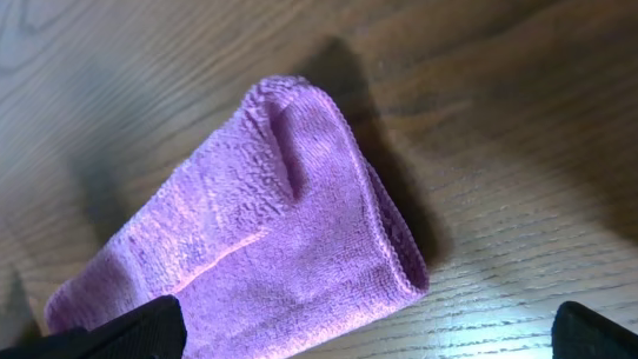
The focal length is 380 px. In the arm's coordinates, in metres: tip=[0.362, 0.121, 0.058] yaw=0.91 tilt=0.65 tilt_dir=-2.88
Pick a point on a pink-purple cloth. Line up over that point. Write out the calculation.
Pink-purple cloth: pixel (267, 237)
Going straight down, the gripper lands at: (453, 269)
Offset right in the picture: about -0.088 m
Offset up in the picture: about 0.007 m
Picture right, in the arm's axes = (cos(yaw), sin(yaw)) = (cos(0.91), sin(0.91)) = (0.614, 0.790)
Picture up, in the arm's axes = (-sin(yaw), cos(yaw)) = (-0.790, 0.614)
Move = offset right * picture right + offset up * picture up = -0.088 * (0.614, 0.790) + 0.007 * (-0.790, 0.614) = (-0.060, -0.065) m
Target = tip + move = (0.362, 0.121) + (-0.060, -0.065) = (0.302, 0.056) m
Distance to move = sqrt((-0.060)^2 + (-0.065)^2) = 0.088 m
Lined up before the move (within 0.02 m)? 0.088 >= 0.02, so no
